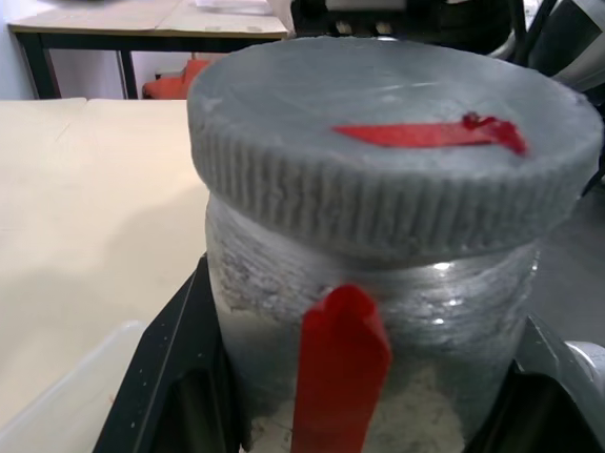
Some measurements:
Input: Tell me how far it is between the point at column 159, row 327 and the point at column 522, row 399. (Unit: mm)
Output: Approximately 56 mm.
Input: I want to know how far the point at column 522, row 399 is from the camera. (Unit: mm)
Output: About 61 mm.
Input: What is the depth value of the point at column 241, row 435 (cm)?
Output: Looks like 7.0 cm.
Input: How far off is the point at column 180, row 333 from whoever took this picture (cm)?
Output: Roughly 6.3 cm.
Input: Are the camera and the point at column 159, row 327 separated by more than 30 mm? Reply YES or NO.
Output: YES
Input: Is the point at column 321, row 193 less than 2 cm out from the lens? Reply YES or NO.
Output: NO
